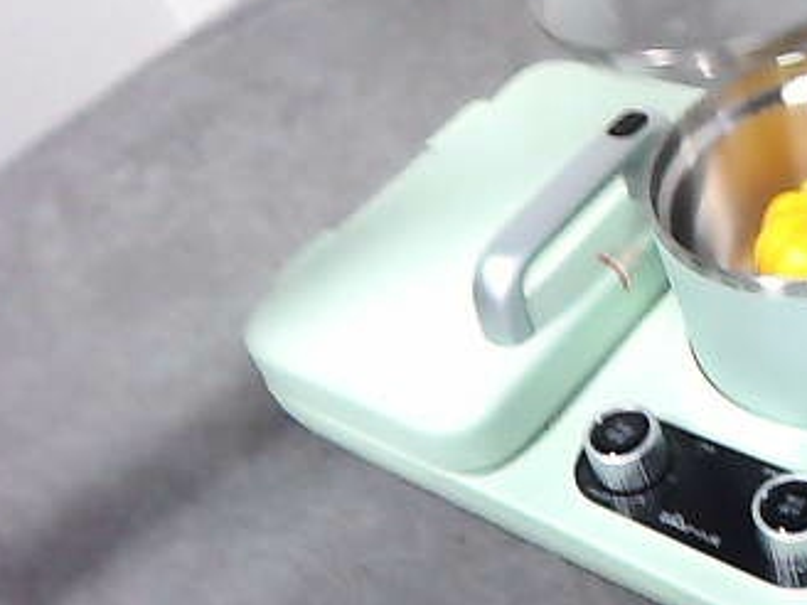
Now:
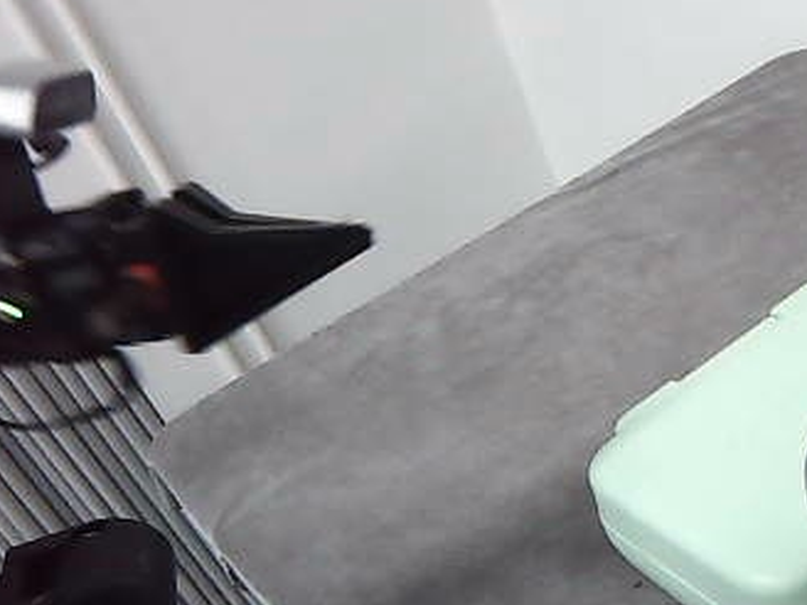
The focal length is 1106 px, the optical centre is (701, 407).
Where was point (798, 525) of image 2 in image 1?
[475, 357]
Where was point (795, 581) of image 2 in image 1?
[482, 416]
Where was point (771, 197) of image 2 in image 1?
[421, 30]
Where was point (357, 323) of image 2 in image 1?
out of view
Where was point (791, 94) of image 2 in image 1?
out of view
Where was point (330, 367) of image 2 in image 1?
out of view
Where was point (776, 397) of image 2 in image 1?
[439, 234]
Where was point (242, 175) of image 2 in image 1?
out of view
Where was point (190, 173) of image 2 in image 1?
out of view
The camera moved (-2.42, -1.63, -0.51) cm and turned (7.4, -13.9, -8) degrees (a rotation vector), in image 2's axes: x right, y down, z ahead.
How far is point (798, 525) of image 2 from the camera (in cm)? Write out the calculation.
Match in image 1: (475, 357)
Lens distortion: small
With the camera's turn undone = (475, 357) rotated by (-7.4, 13.9, 8) degrees = (745, 488)
Parallax in x = 745 − 798 = -53 px
Pixels from centre = 745 − 701 = 44 px
Depth = (focal length × move right − pixels from centre × move ahead) / parallax = (1106 × (-2.42) − 44 × (-0.51)) / (-53) = (-2676.52 − (-22.44)) / (-53) = -2654.08 / (-53) = 50.1 cm
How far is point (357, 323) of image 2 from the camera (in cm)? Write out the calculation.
Match in image 1: out of view, so can't triangulate
Depth ≈ 96.2 cm
